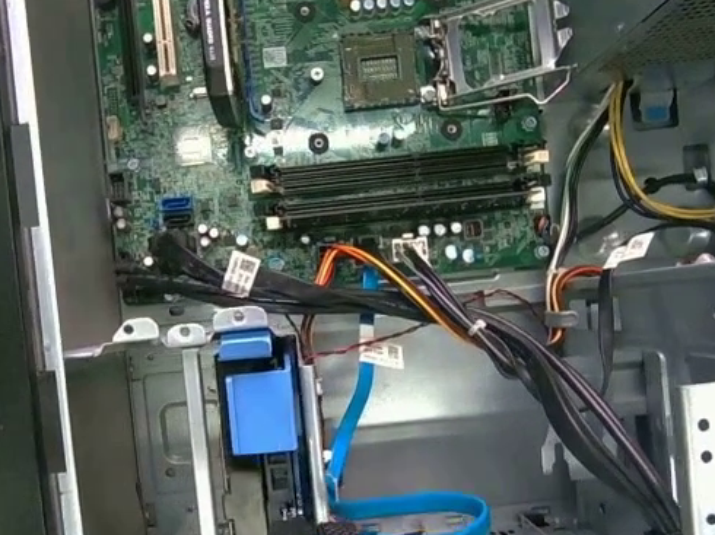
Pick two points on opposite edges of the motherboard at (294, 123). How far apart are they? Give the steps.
True span ≈ 24.6 cm
Edges: (104, 123), (540, 123)
Span in the image = 540 - 104 = 436 px
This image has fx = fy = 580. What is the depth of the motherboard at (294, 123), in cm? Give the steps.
Distance from the camera = focal length × true span / span in the image = 580 × 24.6 / 436 = 32.7 cm
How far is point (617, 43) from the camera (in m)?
0.263
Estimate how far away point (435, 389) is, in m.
0.347
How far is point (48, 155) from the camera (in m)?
0.237
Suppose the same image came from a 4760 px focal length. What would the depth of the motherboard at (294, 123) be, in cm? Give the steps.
Distance from the camera = focal length × true span / span in the image = 4760 × 24.6 / 436 = 268.6 cm
